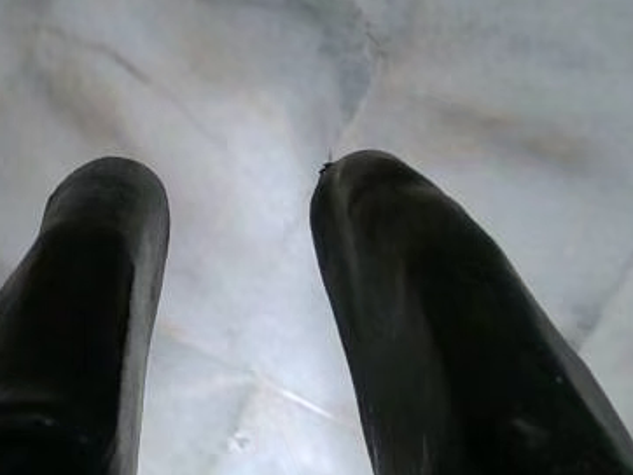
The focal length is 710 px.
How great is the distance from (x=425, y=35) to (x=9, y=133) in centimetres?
39.0

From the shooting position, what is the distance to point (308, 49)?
654mm

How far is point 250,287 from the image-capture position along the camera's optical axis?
0.645 metres

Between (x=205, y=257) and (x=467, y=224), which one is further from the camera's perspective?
(x=205, y=257)

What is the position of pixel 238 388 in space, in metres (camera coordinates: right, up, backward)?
(-0.075, -0.140, -0.645)

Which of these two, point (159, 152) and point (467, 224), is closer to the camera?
point (467, 224)

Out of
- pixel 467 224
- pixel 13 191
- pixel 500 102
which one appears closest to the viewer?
pixel 467 224

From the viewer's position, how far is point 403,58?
681 millimetres

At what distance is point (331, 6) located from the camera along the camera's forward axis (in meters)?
0.660

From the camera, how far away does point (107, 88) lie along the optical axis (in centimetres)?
60.2

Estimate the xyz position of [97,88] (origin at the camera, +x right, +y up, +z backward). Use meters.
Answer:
(-0.193, 0.131, -0.599)

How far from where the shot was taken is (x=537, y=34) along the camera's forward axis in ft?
2.364

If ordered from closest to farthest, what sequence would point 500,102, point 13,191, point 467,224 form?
point 467,224
point 13,191
point 500,102

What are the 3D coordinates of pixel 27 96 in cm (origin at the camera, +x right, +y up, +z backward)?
(-25.0, 12.2, -58.2)

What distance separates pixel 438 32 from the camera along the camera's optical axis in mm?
691

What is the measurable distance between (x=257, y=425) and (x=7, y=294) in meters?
0.594

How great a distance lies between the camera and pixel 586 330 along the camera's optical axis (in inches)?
29.28

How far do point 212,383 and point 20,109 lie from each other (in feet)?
0.975

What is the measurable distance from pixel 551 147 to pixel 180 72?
36.8 cm

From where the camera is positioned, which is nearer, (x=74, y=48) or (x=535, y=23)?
(x=74, y=48)

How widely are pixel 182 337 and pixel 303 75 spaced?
263mm

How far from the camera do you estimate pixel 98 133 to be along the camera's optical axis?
60.1cm

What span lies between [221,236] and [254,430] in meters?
0.185
